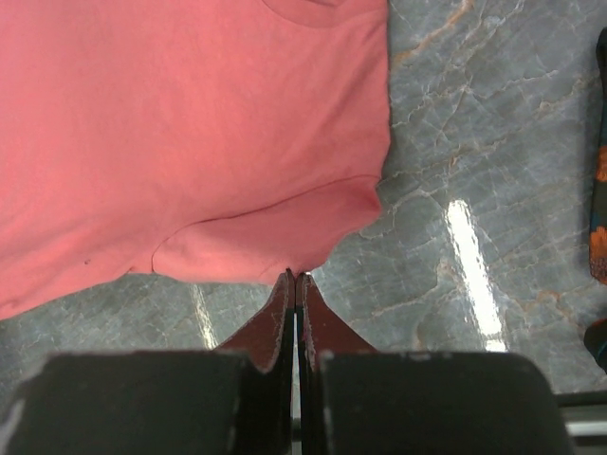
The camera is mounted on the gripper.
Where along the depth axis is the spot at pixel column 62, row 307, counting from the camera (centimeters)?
Approx. 42.5 centimetres
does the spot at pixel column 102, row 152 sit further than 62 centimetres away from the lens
No
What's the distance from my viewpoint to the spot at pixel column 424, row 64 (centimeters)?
Approx. 27.7 centimetres
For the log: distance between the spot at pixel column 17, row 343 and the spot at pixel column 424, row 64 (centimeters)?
Approx. 54.9 centimetres
